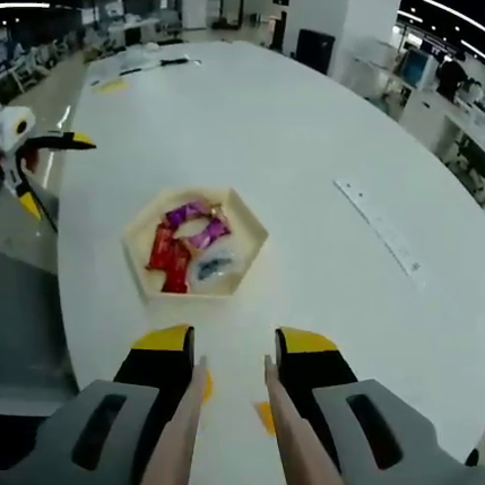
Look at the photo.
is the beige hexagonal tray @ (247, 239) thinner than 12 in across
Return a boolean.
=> true
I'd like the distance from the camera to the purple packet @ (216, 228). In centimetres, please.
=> 37.0 cm
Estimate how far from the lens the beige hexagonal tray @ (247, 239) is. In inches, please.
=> 15.1 in
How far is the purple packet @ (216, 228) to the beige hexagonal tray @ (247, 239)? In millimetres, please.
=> 52 mm
